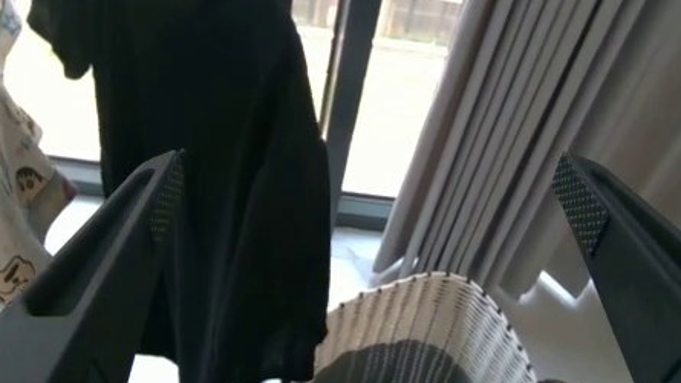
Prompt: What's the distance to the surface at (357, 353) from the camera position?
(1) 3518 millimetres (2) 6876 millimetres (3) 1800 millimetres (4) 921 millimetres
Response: 4

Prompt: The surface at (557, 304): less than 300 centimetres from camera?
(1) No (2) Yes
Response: 2

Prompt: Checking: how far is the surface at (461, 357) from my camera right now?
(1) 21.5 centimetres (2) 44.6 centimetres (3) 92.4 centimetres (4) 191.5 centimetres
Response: 3

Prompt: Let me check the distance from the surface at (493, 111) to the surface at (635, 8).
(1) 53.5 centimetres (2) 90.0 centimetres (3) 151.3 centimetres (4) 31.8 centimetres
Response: 4

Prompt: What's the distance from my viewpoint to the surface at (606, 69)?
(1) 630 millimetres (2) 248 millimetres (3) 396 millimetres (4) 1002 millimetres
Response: 4

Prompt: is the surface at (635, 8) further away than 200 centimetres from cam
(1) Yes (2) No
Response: 2

